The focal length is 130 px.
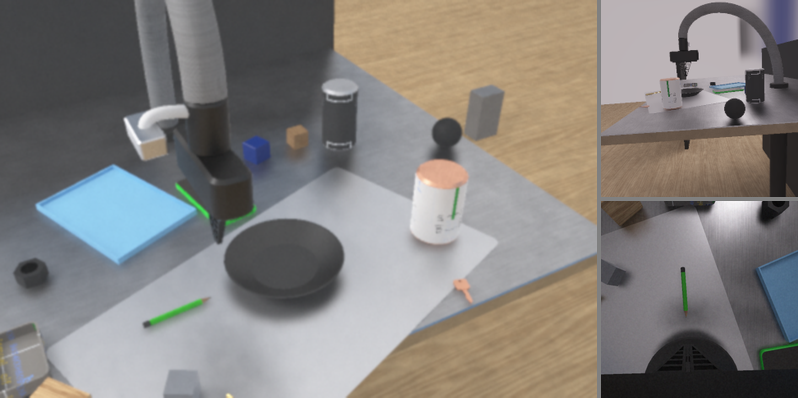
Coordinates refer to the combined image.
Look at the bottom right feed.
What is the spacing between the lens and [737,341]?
260 millimetres

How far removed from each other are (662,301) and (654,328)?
0.06 meters

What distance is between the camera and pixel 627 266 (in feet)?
0.79

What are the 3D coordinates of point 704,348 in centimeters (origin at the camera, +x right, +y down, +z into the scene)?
(0.8, 9.2, 24.3)

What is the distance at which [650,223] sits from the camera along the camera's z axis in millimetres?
242

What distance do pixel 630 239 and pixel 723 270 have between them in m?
0.19

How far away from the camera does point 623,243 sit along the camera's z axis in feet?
0.78

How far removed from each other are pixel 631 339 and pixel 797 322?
0.33 meters

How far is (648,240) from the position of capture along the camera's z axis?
242 millimetres

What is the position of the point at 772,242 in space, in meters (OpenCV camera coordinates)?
(0.143, -0.112, 0.262)

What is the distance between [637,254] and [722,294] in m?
0.18

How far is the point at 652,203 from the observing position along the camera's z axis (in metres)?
0.24

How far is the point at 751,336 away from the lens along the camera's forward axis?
0.864 ft

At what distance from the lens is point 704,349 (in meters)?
0.24
